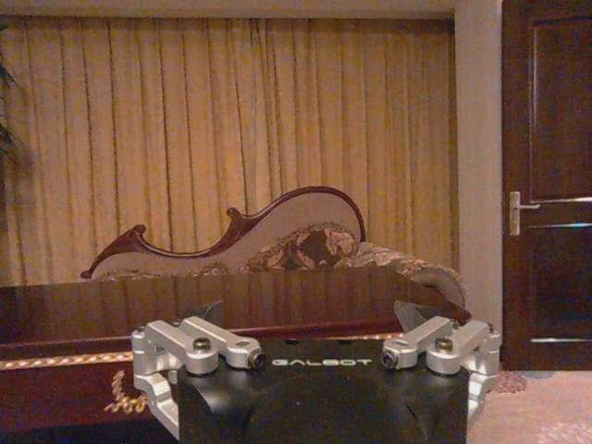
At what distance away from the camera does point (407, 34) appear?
2802 mm

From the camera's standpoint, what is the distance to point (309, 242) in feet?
6.48

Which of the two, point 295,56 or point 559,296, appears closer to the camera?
point 559,296

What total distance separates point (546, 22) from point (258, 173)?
6.247ft

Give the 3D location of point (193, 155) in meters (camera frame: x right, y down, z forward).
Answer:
(-0.725, -0.508, 2.669)

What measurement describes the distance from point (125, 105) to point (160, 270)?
1.33 meters

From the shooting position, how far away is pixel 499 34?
1970 millimetres

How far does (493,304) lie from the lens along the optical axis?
214.3cm

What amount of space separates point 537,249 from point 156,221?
8.066 ft

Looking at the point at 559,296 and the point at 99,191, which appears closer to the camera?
the point at 559,296

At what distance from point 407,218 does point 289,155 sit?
41.49 inches

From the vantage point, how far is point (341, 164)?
9.181ft

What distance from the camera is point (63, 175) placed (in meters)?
2.58

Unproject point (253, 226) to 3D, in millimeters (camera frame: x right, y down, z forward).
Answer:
(-235, 10, 2234)

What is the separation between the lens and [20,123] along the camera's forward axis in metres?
2.52

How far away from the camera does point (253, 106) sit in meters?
2.69

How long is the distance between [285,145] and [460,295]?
5.666 feet

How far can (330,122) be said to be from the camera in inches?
109.01

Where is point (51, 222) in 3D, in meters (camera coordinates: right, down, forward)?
(-1.740, -0.015, 2.593)

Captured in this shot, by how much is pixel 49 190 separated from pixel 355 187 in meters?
2.25

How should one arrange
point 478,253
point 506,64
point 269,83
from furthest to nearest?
1. point 269,83
2. point 478,253
3. point 506,64

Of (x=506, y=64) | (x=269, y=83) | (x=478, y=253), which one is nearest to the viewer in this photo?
(x=506, y=64)

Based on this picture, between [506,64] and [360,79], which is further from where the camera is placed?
[360,79]
